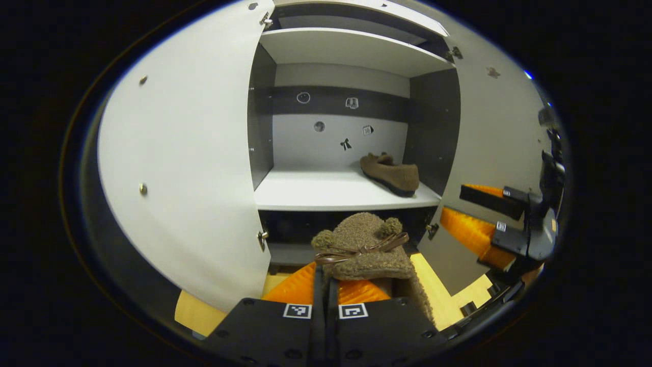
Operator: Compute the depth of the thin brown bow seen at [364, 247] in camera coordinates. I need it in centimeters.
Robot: About 12.3 centimeters.
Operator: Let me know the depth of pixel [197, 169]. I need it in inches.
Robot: About 5.4 inches.
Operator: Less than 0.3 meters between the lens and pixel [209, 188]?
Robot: Yes.
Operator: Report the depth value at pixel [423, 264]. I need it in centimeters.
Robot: About 48.7 centimeters.
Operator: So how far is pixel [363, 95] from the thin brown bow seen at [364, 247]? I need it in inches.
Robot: About 21.9 inches.
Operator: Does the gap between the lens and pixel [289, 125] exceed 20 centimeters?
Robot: Yes.
